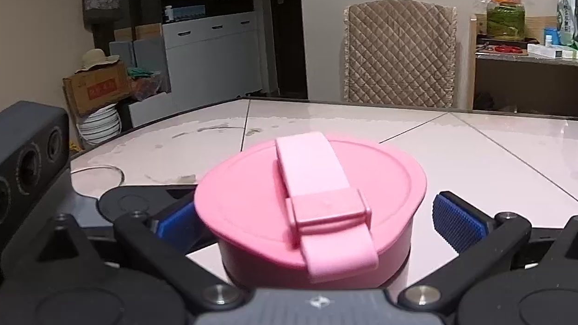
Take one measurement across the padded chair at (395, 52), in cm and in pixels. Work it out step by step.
True span ≈ 41.4 cm
Opposite edges: (344, 52), (456, 54)
Span in the image = √((456 - 344)² + (54 - 52)²) = 112 px
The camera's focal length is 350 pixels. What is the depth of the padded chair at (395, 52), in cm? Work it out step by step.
Depth = focal length · true span / span in the image = 350 · 41.4 / 112 = 129.4 cm
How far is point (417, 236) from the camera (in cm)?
29.3
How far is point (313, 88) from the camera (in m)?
1.599
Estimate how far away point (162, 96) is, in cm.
221.1
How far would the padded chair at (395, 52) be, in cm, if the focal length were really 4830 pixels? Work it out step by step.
Depth = focal length · true span / span in the image = 4830 · 41.4 / 112 = 1785.4 cm
